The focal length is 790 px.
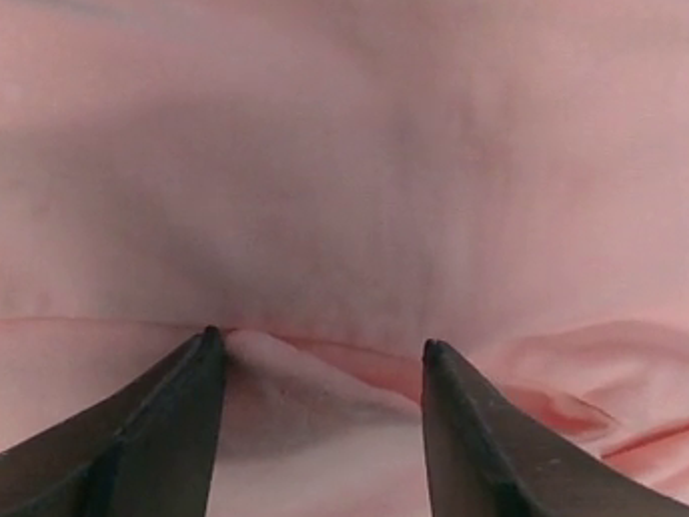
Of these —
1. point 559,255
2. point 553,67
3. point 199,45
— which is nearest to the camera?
point 199,45

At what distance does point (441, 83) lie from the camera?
153 millimetres

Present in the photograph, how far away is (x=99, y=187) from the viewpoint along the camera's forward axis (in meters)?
0.139

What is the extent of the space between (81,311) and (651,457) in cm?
15.6

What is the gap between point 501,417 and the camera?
0.333 ft

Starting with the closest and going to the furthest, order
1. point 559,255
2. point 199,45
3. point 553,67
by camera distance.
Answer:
point 199,45 → point 553,67 → point 559,255

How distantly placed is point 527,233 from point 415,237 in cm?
2.7

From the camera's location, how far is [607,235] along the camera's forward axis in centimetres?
18.1

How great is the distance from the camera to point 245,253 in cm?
15.3

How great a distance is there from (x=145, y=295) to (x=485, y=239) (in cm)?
7.2

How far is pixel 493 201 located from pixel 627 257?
1.66 inches

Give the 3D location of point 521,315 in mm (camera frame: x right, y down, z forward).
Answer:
(41, 13, 182)

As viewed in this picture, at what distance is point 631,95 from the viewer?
166 mm

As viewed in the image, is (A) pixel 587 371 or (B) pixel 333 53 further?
(A) pixel 587 371

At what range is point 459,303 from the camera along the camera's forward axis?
0.174 m

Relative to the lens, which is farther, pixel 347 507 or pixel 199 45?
pixel 347 507

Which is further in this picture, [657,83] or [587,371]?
[587,371]

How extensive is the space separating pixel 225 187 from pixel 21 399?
56mm

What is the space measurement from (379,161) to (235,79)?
0.108 feet

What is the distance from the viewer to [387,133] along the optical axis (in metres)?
0.154

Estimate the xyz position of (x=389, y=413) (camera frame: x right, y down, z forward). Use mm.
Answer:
(10, 35, 177)

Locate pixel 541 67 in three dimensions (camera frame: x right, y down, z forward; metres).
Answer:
(0.040, -0.038, 0.157)

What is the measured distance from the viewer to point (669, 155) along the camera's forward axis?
0.177 metres
